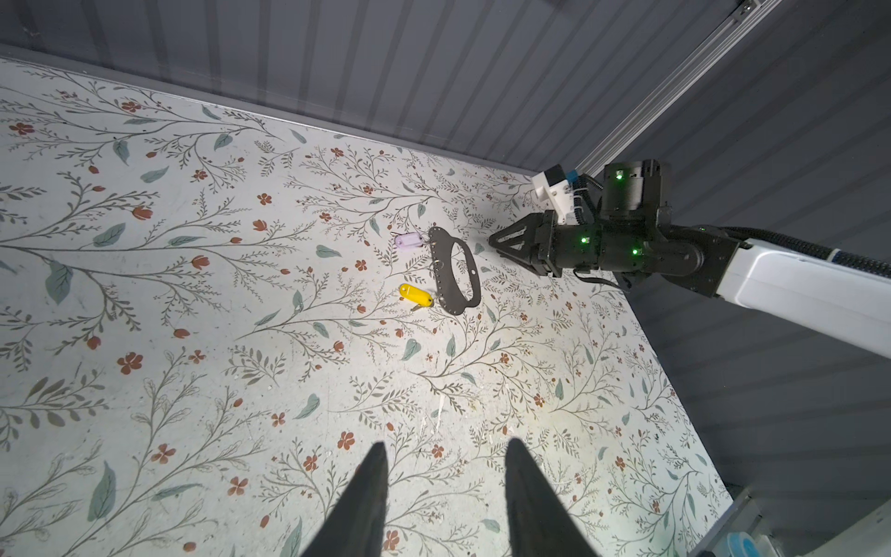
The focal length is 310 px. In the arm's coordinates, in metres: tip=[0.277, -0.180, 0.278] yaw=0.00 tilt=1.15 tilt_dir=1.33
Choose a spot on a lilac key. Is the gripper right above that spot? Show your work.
Lilac key: pixel (408, 240)
Where the gripper would land: (312, 495)
Error right in the image ≈ 0.068 m
Error up in the image ≈ 0.306 m
Image right, in the arm's axes = (cos(yaw), sin(yaw)) = (cos(0.00), sin(0.00)) = (1.000, 0.000)
Image up, in the arm's axes = (-sin(yaw), cos(yaw)) = (0.000, 1.000)
Move = error right × image right + error up × image up = 0.068 × (1.000, 0.000) + 0.306 × (0.000, 1.000) = (0.068, 0.306) m
New position = tip + move = (0.277, -0.180) + (0.068, 0.306) = (0.345, 0.126) m
Distance to move = √(0.068² + 0.306²) = 0.313 m
Lined up (within 0.02 m)? 0.313 ≥ 0.02, so no
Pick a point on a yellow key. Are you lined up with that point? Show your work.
Yellow key: pixel (416, 294)
Where the gripper would land: (312, 495)
Error right in the image ≈ 0.087 m
Error up in the image ≈ 0.224 m
Image right, in the arm's axes = (cos(yaw), sin(yaw)) = (cos(0.00), sin(0.00)) = (1.000, 0.000)
Image up, in the arm's axes = (-sin(yaw), cos(yaw)) = (0.000, 1.000)
Move = error right × image right + error up × image up = 0.087 × (1.000, 0.000) + 0.224 × (0.000, 1.000) = (0.087, 0.224) m
New position = tip + move = (0.277, -0.180) + (0.087, 0.224) = (0.364, 0.044) m
Distance to move = √(0.087² + 0.224²) = 0.240 m
Lined up (within 0.02 m)? 0.240 ≥ 0.02, so no
